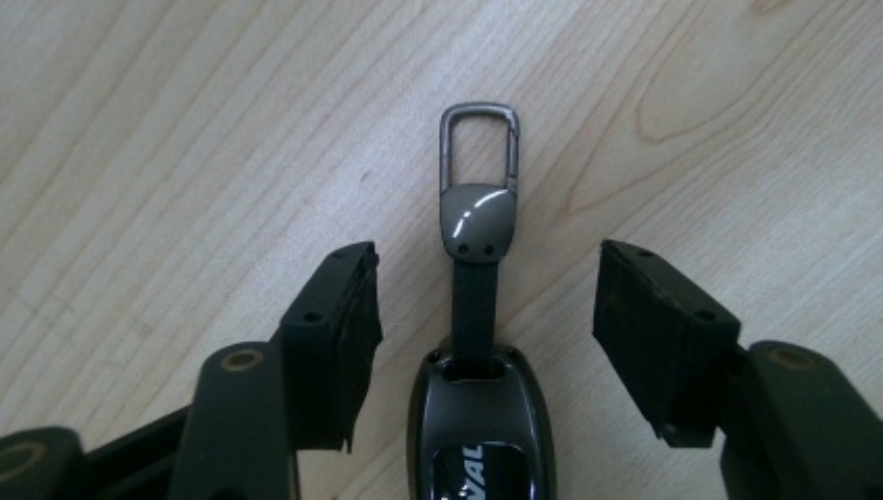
- In this image, is the metal keychain clip located at column 475, row 203 narrower than 0.9 centimeters? Return a boolean.
- false
- How far off is the metal keychain clip located at column 475, row 203 from whoever took this picture? Round it.
- about 12 centimeters
- I'd like the real length of the metal keychain clip located at column 475, row 203, please. Round it.
- about 4 centimeters
